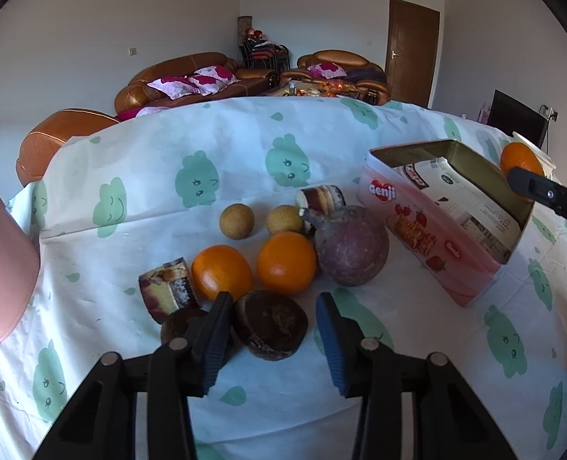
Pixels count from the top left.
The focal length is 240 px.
What is the true 3D distance from the spot at pixel 398,202 to the cloth at 242,156 (mm)?
=> 153
Is the cloth at 242,156 in excess of 100 millimetres from the lens? True or false?
=> True.
The spot at pixel 450,379 — depth (mm)?
=> 50
Estimate the true distance between the spot at pixel 404,207 and the spot at pixel 270,45. (in mm)
=> 4147
Of the spot at pixel 239,349 and the spot at pixel 341,64, which is a longer way from the camera?
=> spot at pixel 341,64
Estimate the distance between the camera and the spot at pixel 462,145. (in mm)
=> 248
Looking at this photo, what's the depth of the spot at pixel 270,45 (mm)?
=> 3030
For this image, is the spot at pixel 398,202 less than 300 millimetres away from the camera? True or false?
=> True.
